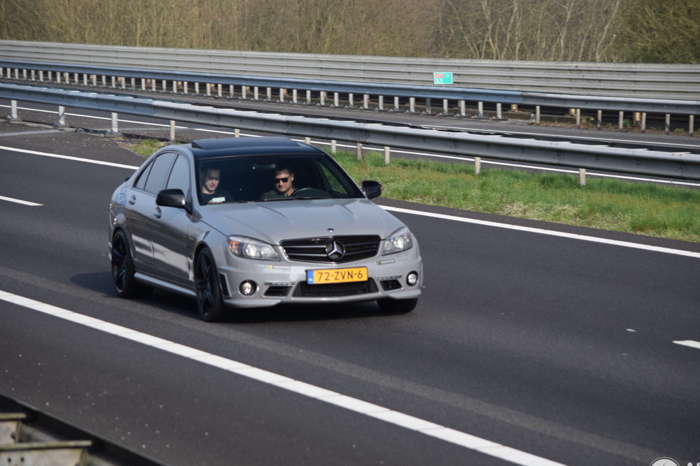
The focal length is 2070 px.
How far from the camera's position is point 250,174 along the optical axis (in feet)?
60.9

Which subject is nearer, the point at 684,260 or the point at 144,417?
the point at 144,417

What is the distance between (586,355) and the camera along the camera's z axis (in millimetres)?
14996

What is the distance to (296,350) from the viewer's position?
15.2 metres

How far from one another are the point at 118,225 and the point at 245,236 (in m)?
4.18

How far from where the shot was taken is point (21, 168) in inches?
1606

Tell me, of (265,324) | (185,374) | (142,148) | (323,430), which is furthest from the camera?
(142,148)

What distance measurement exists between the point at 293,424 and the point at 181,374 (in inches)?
94.9

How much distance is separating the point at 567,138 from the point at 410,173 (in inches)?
193

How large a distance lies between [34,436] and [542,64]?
58775 mm

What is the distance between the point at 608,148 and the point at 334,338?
16.2 meters

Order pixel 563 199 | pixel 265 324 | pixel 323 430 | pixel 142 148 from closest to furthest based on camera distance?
pixel 323 430 < pixel 265 324 < pixel 563 199 < pixel 142 148

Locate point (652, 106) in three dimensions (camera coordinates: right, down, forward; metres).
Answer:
(8.42, -3.53, 57.73)

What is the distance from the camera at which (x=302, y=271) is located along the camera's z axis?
53.5 feet

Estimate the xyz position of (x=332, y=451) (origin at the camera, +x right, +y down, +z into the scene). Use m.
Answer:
(-0.09, 1.13, 10.69)

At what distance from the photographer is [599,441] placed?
1094cm

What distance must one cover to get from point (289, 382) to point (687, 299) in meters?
6.80

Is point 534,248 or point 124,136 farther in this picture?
point 124,136

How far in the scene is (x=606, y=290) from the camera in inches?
789

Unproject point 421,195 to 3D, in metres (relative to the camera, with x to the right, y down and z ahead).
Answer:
(1.16, -0.60, 33.50)

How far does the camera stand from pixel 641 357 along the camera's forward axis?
14.9m

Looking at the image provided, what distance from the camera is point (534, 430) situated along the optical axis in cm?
1135

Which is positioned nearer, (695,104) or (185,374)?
(185,374)
